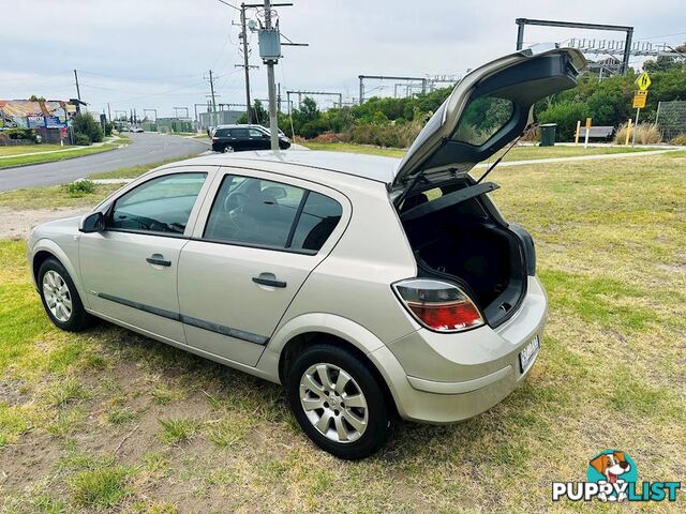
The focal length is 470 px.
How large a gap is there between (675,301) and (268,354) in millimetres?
3945

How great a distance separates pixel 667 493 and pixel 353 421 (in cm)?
157

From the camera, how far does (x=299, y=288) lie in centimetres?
246

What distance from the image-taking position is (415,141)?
2.36 metres

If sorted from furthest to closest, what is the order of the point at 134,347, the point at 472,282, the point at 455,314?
the point at 134,347 → the point at 472,282 → the point at 455,314

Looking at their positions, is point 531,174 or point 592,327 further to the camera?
point 531,174

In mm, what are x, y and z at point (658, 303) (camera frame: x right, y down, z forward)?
(2930, 433, 4406)

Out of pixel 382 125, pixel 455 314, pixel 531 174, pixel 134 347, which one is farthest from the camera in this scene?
pixel 382 125

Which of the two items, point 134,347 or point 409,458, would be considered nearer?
point 409,458

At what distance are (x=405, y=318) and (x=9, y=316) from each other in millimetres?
4031

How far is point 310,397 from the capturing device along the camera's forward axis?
2602 millimetres

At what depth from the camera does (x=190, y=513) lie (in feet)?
7.32

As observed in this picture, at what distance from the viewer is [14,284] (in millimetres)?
5254

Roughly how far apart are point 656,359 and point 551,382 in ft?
2.98

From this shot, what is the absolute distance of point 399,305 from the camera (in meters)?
2.19

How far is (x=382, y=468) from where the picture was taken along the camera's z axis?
2.49 metres

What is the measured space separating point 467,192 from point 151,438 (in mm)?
2325

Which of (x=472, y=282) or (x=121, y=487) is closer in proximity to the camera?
(x=121, y=487)

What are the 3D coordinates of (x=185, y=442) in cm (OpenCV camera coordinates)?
(-89, 106, 270)

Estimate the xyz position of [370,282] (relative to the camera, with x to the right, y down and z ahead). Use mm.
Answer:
(130, 120, 2258)

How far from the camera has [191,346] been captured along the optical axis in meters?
3.10

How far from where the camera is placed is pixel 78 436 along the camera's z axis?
109 inches

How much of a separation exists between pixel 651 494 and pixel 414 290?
61.6 inches
